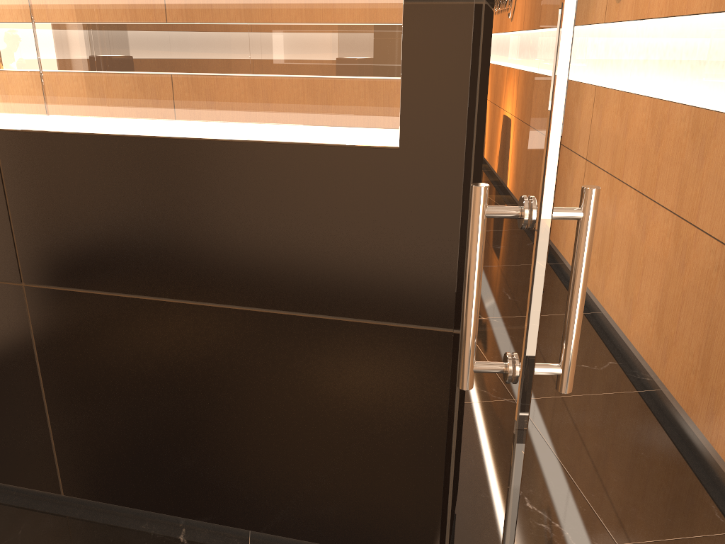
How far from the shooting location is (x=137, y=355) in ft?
6.96

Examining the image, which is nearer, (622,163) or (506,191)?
(506,191)

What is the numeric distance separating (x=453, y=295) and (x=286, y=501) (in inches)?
38.8

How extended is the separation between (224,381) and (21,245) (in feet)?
2.66

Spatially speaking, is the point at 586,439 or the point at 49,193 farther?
the point at 586,439

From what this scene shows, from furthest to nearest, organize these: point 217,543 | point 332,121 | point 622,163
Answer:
point 622,163, point 217,543, point 332,121

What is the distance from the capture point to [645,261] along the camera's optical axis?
345 cm

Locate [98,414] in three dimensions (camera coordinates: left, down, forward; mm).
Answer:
(946, 512, 2252)

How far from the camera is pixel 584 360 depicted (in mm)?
3635

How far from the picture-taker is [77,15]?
1.77 metres

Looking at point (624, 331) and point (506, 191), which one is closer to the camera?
point (506, 191)

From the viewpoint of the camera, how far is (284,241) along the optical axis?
1.85 metres

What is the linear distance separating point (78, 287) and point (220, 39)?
0.96 meters

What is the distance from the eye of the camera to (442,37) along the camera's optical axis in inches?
61.6

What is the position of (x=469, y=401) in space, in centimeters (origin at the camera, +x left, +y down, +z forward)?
(-24, 29, 142)

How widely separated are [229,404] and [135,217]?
2.23 feet

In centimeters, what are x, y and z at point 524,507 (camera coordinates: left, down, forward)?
(-64, 93, 247)

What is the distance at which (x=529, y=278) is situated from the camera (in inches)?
32.9

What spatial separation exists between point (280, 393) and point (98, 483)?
0.90m

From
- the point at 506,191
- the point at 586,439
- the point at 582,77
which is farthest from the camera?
the point at 582,77

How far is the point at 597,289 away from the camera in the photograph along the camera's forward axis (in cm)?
424

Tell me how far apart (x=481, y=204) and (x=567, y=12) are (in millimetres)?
259

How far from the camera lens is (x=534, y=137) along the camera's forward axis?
83 centimetres
